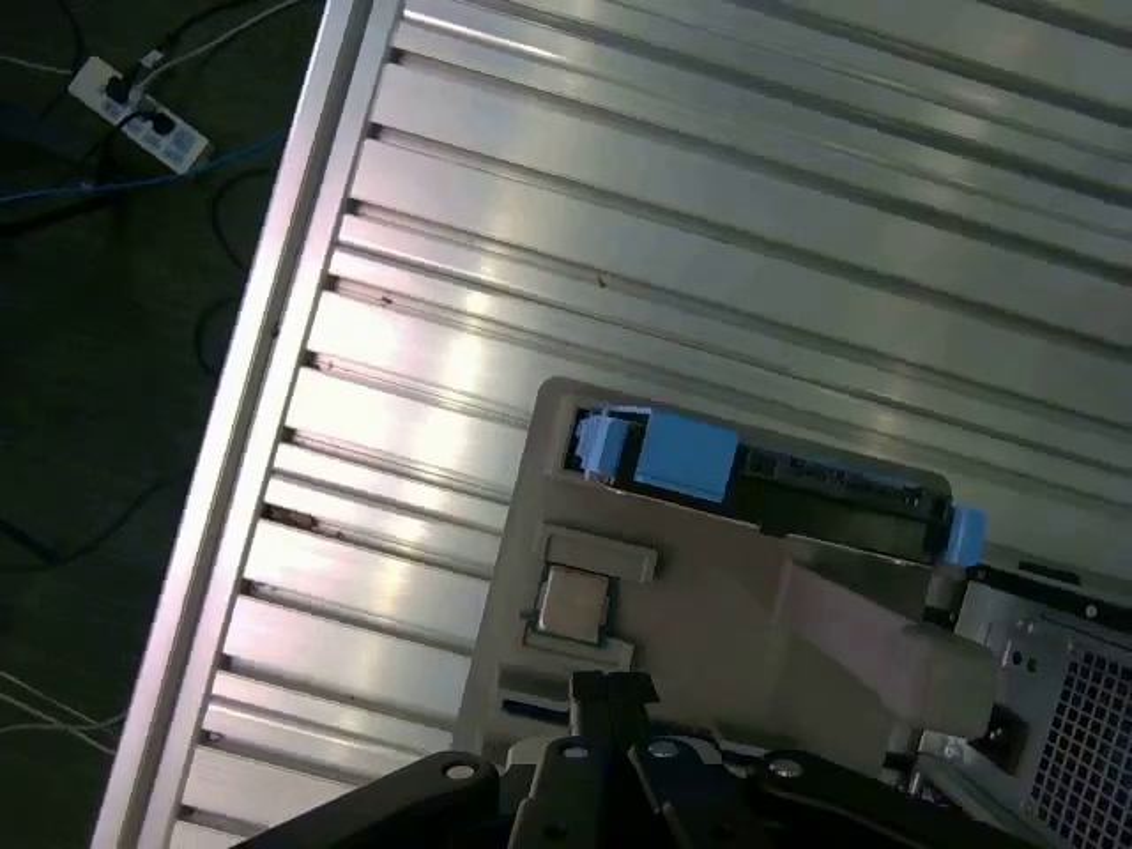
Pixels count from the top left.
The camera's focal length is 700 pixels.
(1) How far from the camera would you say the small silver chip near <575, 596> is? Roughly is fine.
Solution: 0.34 metres
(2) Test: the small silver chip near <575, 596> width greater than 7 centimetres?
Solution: Nope
